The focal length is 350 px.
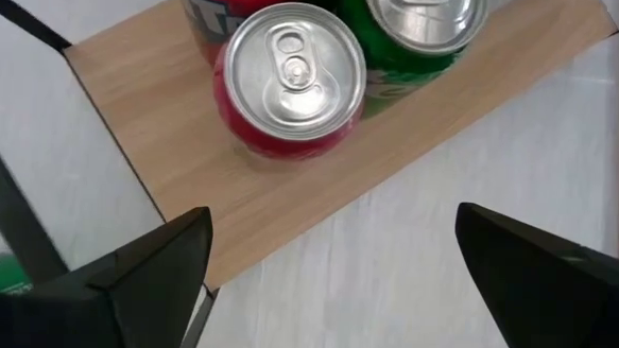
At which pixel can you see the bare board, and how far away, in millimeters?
(312, 206), 256 millimeters

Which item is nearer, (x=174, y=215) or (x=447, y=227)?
(x=174, y=215)

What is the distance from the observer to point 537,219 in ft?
1.12

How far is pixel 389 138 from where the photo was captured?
0.885 ft

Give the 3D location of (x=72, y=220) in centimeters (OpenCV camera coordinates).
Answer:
(-18.8, 3.7, 26.8)

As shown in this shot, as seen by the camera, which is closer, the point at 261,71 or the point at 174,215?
the point at 261,71

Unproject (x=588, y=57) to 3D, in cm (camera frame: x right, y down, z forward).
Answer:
(29.0, -12.1, 36.1)

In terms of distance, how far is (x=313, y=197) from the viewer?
257mm

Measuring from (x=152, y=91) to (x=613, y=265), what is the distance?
0.26 meters

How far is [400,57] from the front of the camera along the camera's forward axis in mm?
146

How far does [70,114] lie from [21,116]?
3.6 centimetres

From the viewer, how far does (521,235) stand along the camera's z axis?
8.7cm

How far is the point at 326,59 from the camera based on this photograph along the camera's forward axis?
0.14 m

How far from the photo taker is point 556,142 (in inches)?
13.79

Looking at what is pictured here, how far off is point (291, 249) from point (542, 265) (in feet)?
0.77

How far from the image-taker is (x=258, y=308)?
29.0cm

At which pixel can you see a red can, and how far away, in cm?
[293, 73], 13.4 cm

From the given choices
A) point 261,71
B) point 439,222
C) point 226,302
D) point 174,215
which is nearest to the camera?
point 261,71

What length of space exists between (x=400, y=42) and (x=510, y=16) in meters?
0.22
